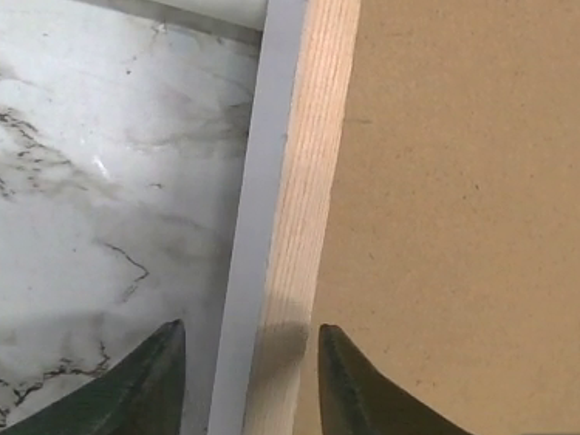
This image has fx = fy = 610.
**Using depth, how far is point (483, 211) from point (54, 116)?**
12.7 centimeters

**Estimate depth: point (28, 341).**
15.5 centimeters

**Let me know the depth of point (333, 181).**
15.0 centimeters

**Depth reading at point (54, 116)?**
15.7 centimeters

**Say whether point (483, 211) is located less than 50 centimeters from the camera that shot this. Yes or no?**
Yes

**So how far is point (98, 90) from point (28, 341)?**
6.9 centimeters

